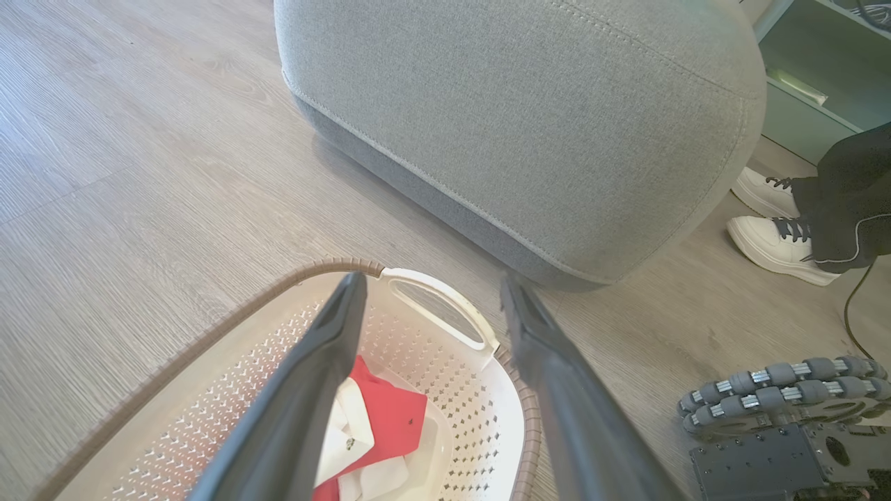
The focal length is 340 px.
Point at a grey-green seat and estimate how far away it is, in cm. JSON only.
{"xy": [522, 125], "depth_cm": 33.0}
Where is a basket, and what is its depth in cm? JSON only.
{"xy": [445, 298], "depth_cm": 27.4}
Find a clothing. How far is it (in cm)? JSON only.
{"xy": [390, 425], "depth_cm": 28.7}
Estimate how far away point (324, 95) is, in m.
0.458
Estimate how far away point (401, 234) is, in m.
0.528
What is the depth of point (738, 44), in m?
0.288
